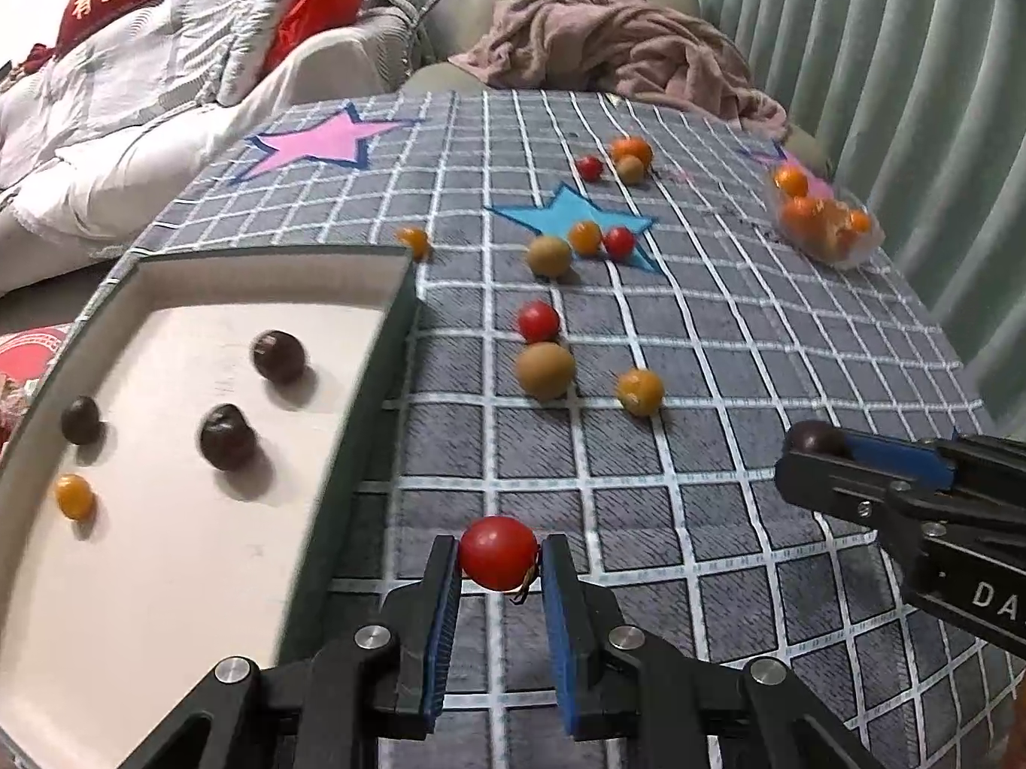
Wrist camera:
If this were one lens of a stereo pair, which would show the larger disparity between left and right images: the orange fruit at <628, 144> or the red tomato at <498, 548>?
A. the red tomato B. the orange fruit
A.
If the pink star slid into the orange fruit at <628, 144>, which way would the orange fruit at <628, 144> get knocked from the camera's view, left or right?
A. right B. left
A.
Tapping the pink star on its right side as the camera sees it: will that move the pink star away from the orange fruit at <628, 144>?
A. yes B. no
A.
A curtain is lowered over the photo from its top edge. Which of the red tomato at <498, 548> or the pink star gets covered first?
A. the red tomato B. the pink star
B.
Scanning this photo from bottom to top, which of the red tomato at <498, 548> or the pink star do you reach last?
A. the red tomato B. the pink star
B.
If a fog effect that thickens with distance were added to this image, which of the red tomato at <498, 548> or the orange fruit at <628, 144> would stay more clearly visible?
A. the orange fruit B. the red tomato
B.
